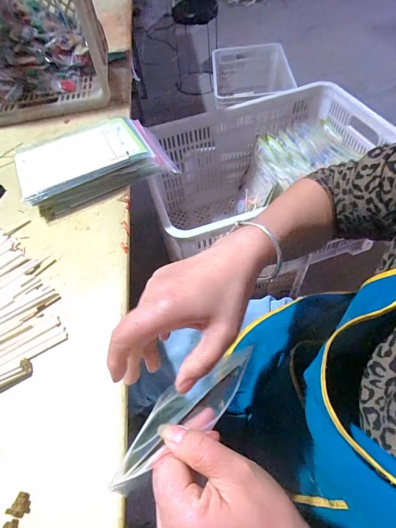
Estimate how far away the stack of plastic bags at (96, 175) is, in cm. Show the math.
Edge pixels: (20, 191), (157, 140)
Actual size ≈ 27.1 cm
Size in pixels = √((157 - 20)² + (191 - 140)²) = 146 px
Focal length ≈ 300 px
Depth = focal length × actual size / size in pixels = 300 × 27.1 / 146 = 55.7 cm
